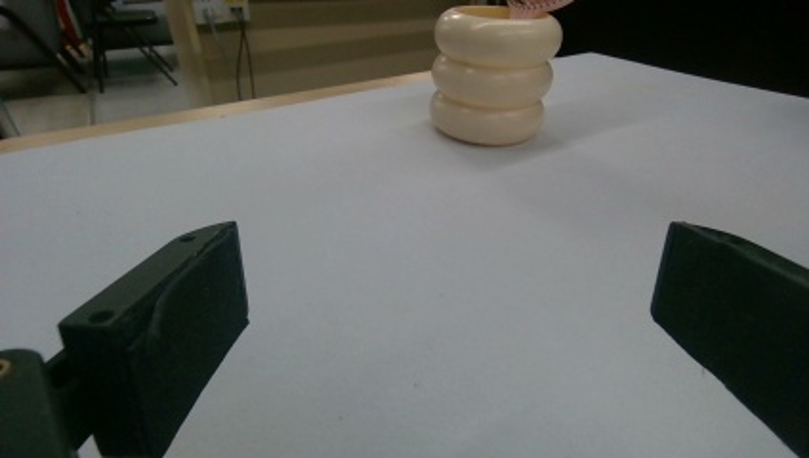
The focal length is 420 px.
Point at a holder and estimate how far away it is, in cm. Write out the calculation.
Pixel: (495, 75)
Endpoints: (431, 70), (551, 80)
Apparent size = √((551 - 431)² + (80 - 70)²) = 120 px
True size ≈ 10.0 cm
Distance = focal length · true size / apparent size = 420 · 10.0 / 120 = 35.0 cm
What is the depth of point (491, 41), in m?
0.307
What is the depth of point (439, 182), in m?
0.303
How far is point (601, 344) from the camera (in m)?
0.183
